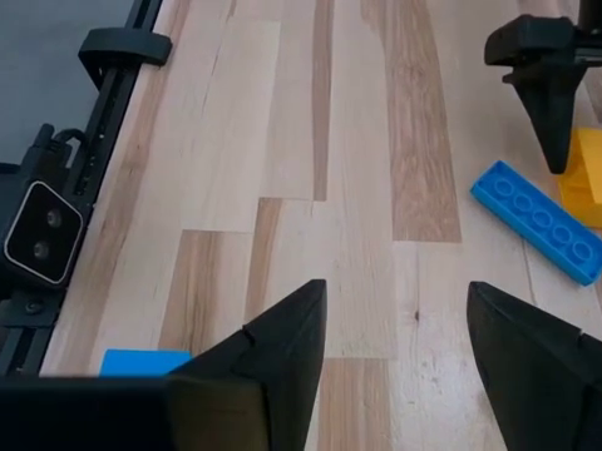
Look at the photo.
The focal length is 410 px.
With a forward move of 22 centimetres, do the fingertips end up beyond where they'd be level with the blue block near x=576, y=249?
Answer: Yes.
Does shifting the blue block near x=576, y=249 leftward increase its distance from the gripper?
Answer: No.
